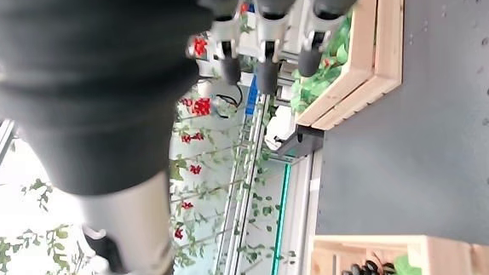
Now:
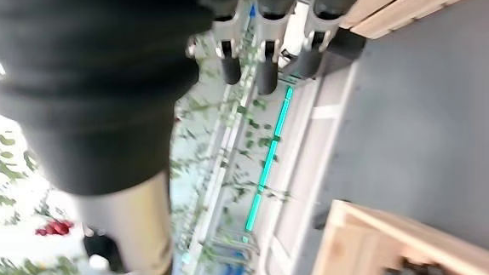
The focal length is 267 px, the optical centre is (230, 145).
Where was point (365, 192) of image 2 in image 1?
[339, 234]
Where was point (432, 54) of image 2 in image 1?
[356, 140]
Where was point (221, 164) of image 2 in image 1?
[235, 232]
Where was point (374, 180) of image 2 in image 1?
[342, 224]
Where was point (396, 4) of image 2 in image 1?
[330, 114]
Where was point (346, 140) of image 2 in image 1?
[323, 200]
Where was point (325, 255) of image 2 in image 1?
[309, 270]
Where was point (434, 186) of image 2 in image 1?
[368, 218]
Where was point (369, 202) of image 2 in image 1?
hidden
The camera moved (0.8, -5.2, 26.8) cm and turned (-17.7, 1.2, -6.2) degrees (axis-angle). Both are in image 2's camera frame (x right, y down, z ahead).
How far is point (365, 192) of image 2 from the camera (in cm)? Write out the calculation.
Same point in image 1: (339, 234)
Lens distortion: small
With the camera's turn undone = (339, 234) rotated by (17.7, -1.2, 6.2) degrees = (321, 158)
Disparity in x = 321 − 365 = -44 px
Pixels from centre = 321 − 230 = 91 px
Depth = (focal length × move right − pixels from centre × move ahead) ÷ disparity = (267 × 0.8 − 91 × 26.8) ÷ (-44) = (213.6 − 2438.8) ÷ (-44) = -2225.2 ÷ (-44) = 50.6 cm
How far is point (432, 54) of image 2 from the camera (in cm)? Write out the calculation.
Same point in image 1: (356, 140)
Lens distortion: small
With the camera's turn undone = (356, 140) rotated by (17.7, -1.2, 6.2) degrees = (359, 69)
Disparity in x = 359 − 432 = -73 px
Pixels from centre = 359 − 230 = 129 px
Depth = (focal length × move right − pixels from centre × move ahead) ÷ disparity = (267 × 0.8 − 129 × 26.8) ÷ (-73) = (213.6 − 3457.2) ÷ (-73) = -3243.6 ÷ (-73) = 44.4 cm
